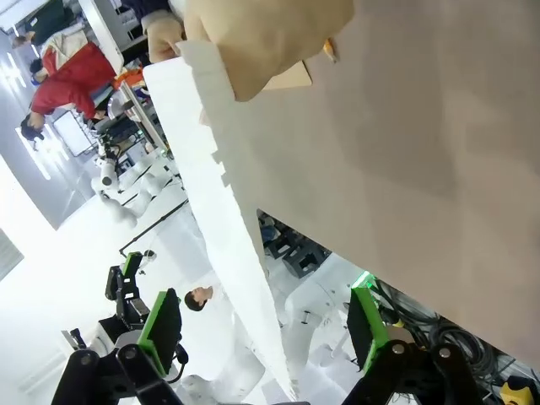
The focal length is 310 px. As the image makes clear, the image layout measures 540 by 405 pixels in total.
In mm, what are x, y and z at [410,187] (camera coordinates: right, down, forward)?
(137, -22, 277)

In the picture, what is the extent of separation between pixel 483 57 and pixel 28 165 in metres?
5.08

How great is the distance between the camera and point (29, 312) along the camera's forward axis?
10.644 ft

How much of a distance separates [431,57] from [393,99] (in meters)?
0.06

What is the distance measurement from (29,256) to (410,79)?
4779 mm

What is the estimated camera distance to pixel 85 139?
180.21 inches

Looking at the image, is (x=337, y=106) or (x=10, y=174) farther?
(x=10, y=174)

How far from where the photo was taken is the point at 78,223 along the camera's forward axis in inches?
144.47

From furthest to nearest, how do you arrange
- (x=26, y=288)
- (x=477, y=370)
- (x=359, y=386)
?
(x=26, y=288)
(x=477, y=370)
(x=359, y=386)

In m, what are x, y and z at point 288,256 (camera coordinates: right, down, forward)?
(0.231, 0.595, 3.911)

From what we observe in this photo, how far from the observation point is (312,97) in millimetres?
316

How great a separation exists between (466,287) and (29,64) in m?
5.45

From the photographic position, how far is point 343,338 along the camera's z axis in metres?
1.12

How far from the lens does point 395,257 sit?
0.39 metres

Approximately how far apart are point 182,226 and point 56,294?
7.966 ft

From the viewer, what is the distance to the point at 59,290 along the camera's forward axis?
11.273ft

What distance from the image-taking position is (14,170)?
3.18 m

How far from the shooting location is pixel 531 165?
0.484 ft

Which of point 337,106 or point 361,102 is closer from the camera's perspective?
point 361,102

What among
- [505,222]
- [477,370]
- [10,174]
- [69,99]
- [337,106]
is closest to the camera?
[505,222]

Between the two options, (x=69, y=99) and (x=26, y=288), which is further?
(x=26, y=288)

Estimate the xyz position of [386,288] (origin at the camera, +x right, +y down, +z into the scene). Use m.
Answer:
(0.316, 0.214, 0.778)

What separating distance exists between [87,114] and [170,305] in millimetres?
2599
